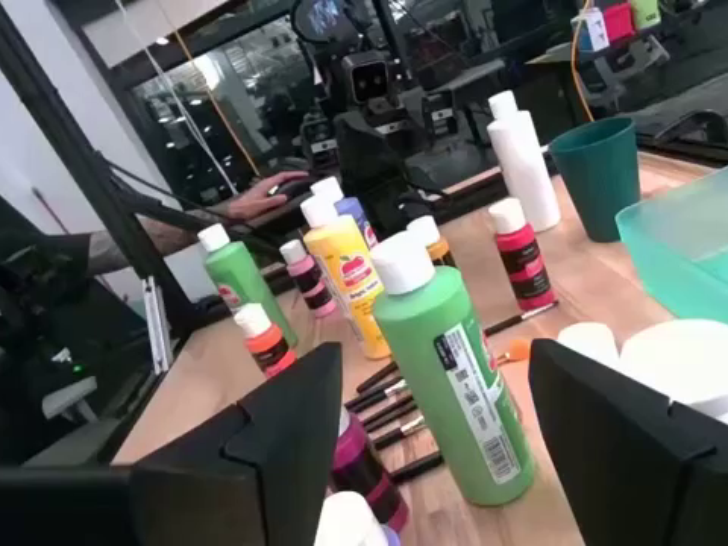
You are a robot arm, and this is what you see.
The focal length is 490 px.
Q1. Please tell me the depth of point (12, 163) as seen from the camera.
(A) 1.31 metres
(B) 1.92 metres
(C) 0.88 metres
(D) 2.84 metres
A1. B

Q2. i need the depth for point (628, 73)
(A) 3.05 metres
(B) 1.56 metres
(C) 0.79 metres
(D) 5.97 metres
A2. A

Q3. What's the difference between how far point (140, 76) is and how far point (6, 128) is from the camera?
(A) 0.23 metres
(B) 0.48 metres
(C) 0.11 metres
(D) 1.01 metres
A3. D

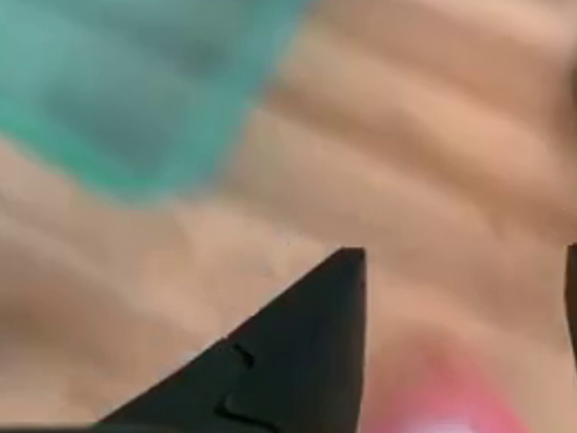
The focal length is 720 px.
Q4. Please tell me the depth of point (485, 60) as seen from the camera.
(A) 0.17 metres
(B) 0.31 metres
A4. B

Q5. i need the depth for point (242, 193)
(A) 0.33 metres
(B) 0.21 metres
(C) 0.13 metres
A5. A

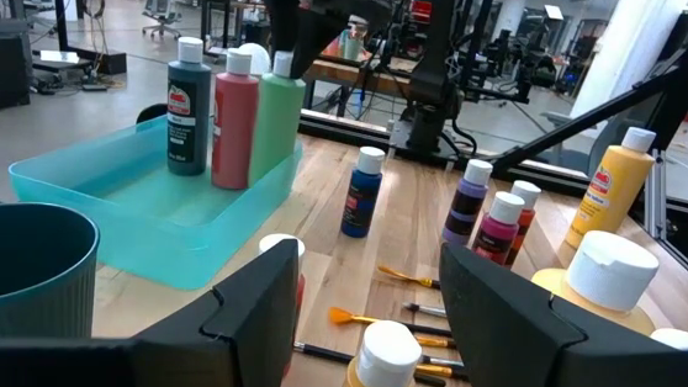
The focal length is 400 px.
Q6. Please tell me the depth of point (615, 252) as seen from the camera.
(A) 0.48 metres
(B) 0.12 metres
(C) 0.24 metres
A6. C

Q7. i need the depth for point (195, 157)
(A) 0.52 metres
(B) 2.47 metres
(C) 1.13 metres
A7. A

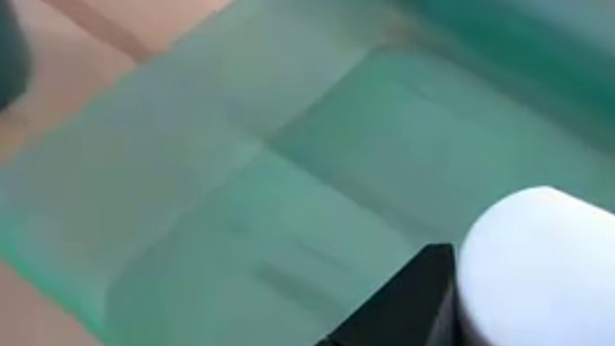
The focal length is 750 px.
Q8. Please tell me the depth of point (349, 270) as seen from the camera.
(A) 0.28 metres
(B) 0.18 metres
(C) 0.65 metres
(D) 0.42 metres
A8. A

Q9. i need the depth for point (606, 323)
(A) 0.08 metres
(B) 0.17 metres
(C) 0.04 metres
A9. A

